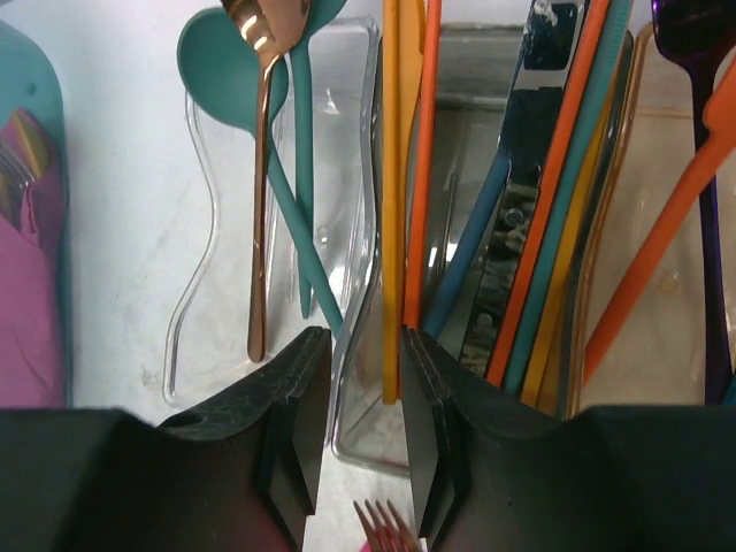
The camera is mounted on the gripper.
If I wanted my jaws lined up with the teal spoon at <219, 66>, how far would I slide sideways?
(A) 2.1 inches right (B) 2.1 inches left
B
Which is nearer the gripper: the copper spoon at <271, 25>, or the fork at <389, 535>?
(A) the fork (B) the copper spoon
B
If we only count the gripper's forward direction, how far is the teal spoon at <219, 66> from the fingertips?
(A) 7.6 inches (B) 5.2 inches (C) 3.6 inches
C
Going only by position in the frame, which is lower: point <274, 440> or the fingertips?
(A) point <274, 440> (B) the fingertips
A
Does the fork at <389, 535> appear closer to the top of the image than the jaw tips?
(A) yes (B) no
B
